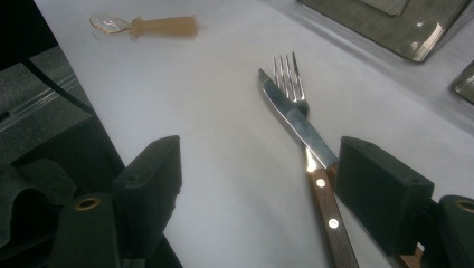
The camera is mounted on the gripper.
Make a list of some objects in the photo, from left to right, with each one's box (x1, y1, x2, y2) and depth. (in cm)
- spoon with beige handle: [89, 13, 198, 37], 29.9 cm
- gray metal tray: [300, 0, 474, 63], 19.4 cm

